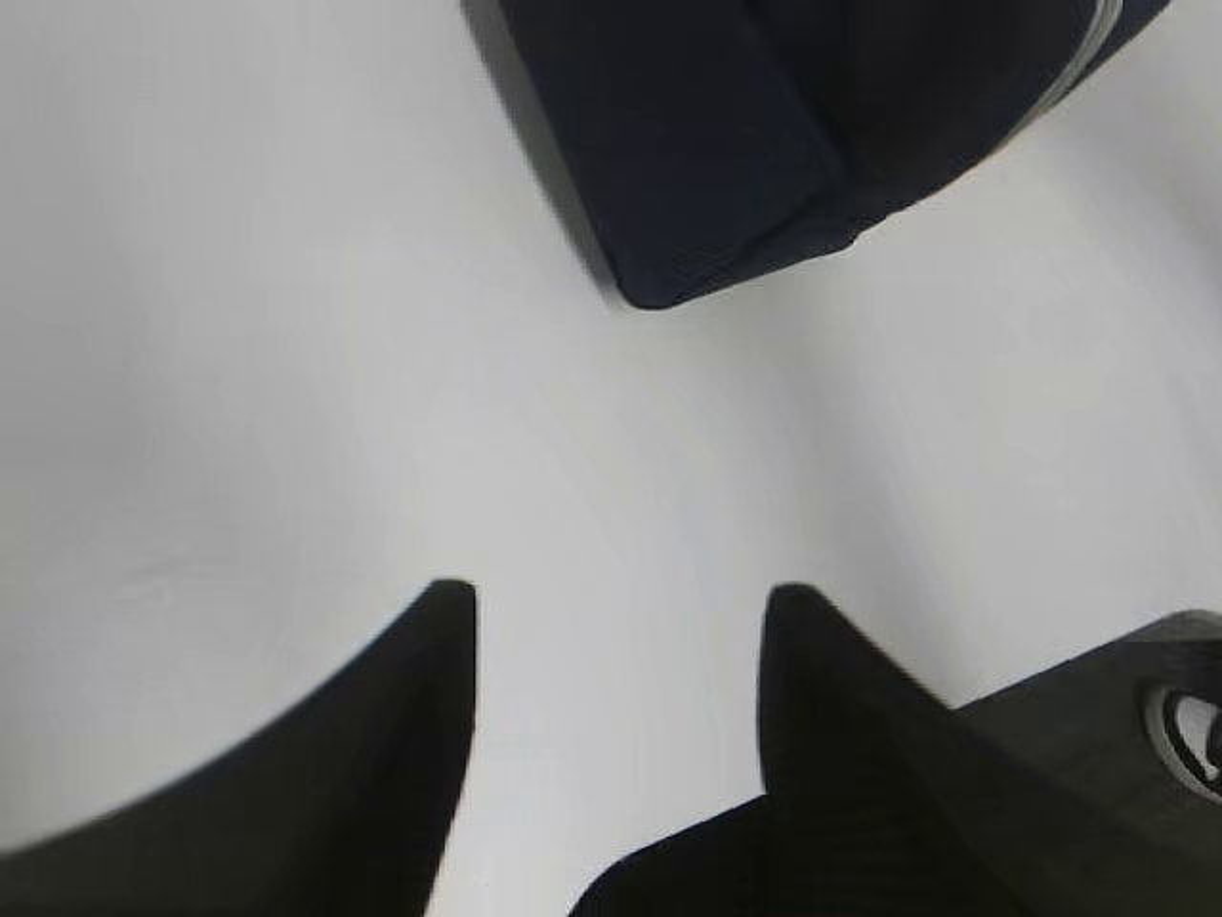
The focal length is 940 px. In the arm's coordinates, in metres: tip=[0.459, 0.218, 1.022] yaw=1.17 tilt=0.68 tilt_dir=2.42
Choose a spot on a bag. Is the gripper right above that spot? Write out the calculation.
Bag: pixel (745, 151)
Spot straight below the gripper: (447, 684)
Error right in the image ≈ 0.092 m
Error up in the image ≈ 0.194 m
Image right, in the arm's axes = (cos(yaw), sin(yaw)) = (cos(1.17), sin(1.17)) = (0.390, 0.921)
Image up, in the arm's axes = (-sin(yaw), cos(yaw)) = (-0.921, 0.390)
Move = error right · image right + error up · image up = 0.092 · (0.390, 0.921) + 0.194 · (-0.921, 0.390) = (-0.143, 0.160) m
New position = tip + move = (0.459, 0.218) + (-0.143, 0.160) = (0.316, 0.378) m
Distance to move = √((-0.143)² + 0.160²) = 0.215 m
Lined up (within 0.02 m)? 0.215 ≥ 0.02, so no
